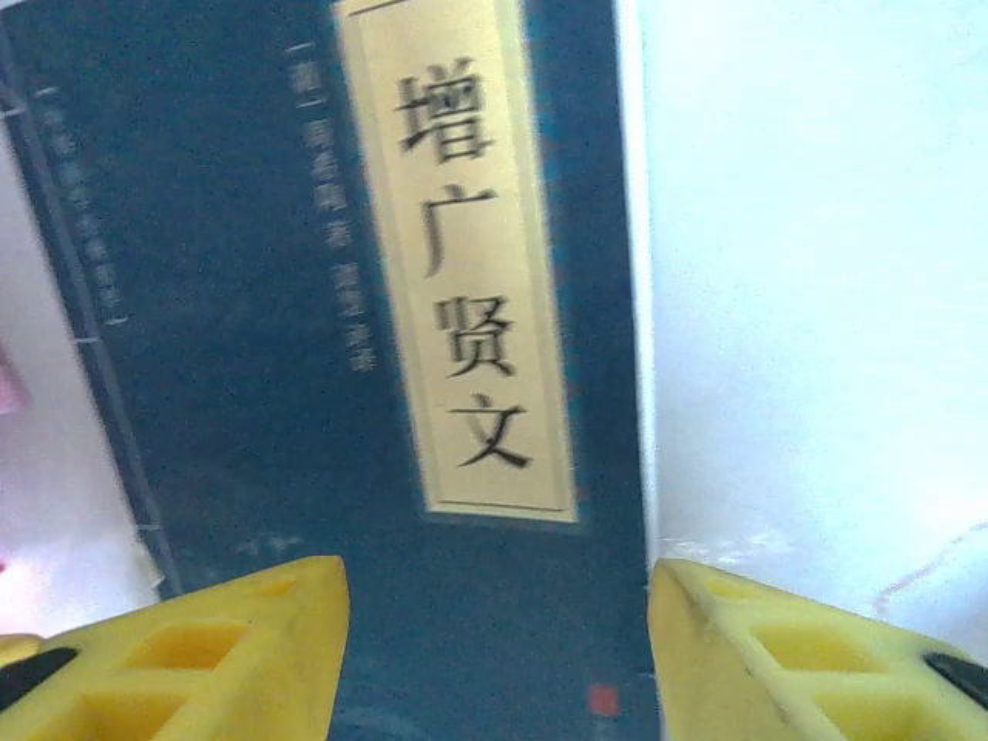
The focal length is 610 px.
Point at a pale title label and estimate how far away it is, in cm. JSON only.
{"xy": [437, 68], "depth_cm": 9.6}
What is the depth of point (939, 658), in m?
0.063
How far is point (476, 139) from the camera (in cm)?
9.7
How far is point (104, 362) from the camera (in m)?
0.141
